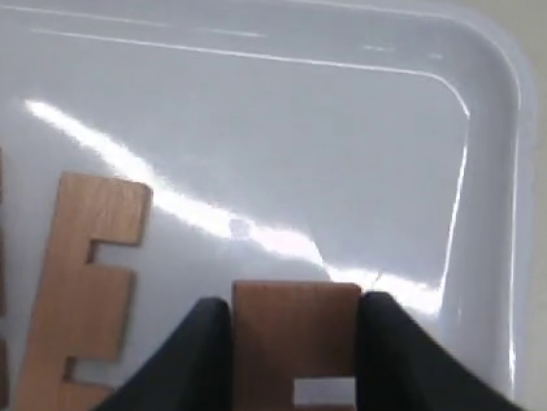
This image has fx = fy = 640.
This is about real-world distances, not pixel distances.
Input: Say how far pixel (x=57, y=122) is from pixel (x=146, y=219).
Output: 42 mm
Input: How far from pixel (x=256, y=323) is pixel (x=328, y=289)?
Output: 16 mm
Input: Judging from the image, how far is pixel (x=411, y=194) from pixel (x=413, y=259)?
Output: 20 mm
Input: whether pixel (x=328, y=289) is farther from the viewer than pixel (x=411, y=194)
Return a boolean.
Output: False
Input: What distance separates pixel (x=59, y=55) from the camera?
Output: 204 mm
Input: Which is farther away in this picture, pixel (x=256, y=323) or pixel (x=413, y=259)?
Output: Pixel (x=413, y=259)
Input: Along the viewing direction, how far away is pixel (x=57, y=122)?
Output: 200 mm
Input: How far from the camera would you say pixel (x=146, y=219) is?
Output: 195 mm
